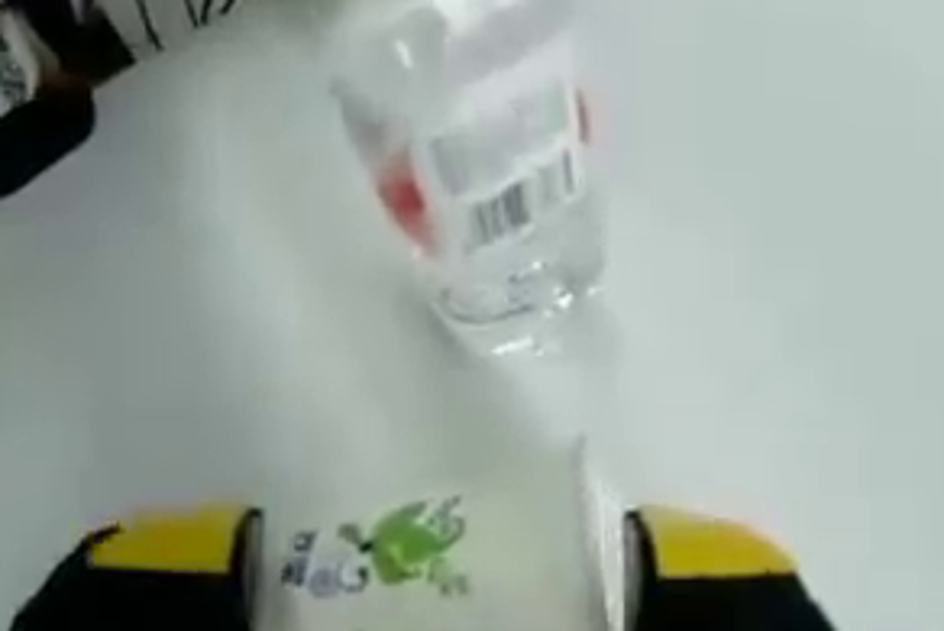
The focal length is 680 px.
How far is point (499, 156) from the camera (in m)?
0.14
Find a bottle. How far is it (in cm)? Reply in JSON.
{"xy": [444, 4], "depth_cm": 12.2}
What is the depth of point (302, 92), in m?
0.35
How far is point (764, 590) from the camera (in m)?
0.08
